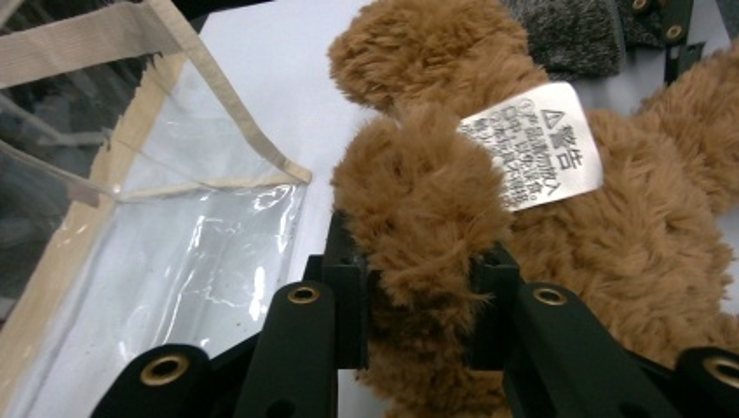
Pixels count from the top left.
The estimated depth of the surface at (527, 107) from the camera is 13.7 centimetres.
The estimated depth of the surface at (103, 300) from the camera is 30.7 centimetres.
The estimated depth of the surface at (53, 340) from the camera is 30.4 centimetres.
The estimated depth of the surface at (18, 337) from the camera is 31.6 centimetres.
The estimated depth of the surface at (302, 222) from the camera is 28.6 centimetres.
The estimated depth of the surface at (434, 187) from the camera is 8.6 centimetres.
